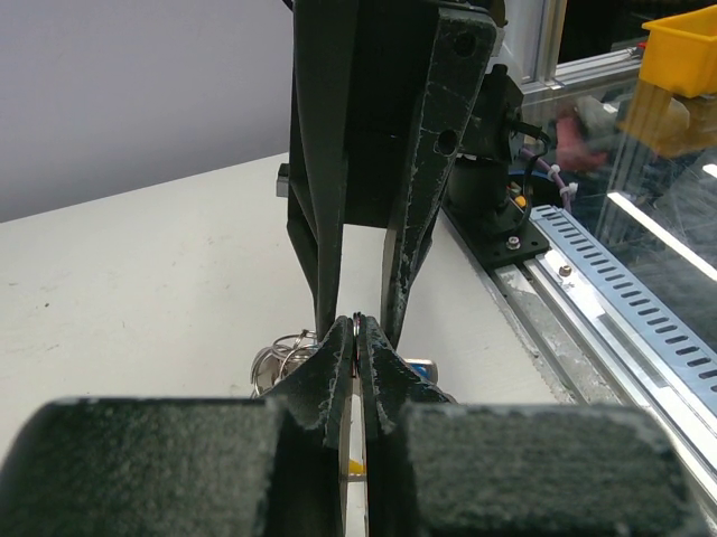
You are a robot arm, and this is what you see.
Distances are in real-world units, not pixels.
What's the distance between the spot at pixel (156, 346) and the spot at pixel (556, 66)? 71.7 centimeters
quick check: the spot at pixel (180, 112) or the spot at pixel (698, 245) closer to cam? The spot at pixel (698, 245)
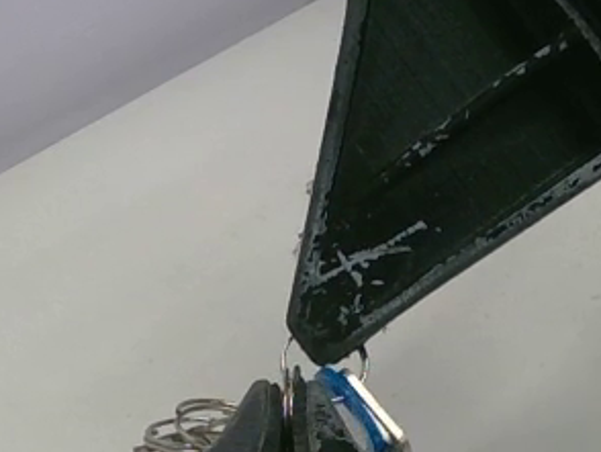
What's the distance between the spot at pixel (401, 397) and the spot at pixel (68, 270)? 25.1 centimeters
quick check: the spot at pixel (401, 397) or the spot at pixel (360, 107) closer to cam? The spot at pixel (360, 107)
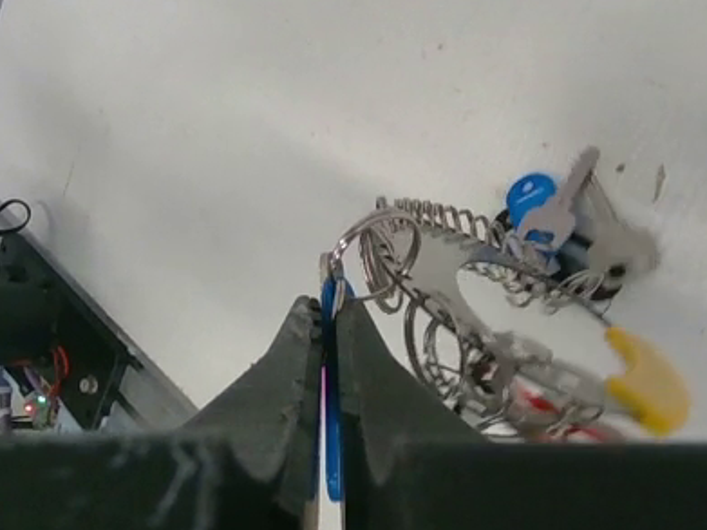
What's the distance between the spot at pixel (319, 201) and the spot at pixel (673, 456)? 36.0 centimeters
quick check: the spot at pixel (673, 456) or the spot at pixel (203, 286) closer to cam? The spot at pixel (673, 456)
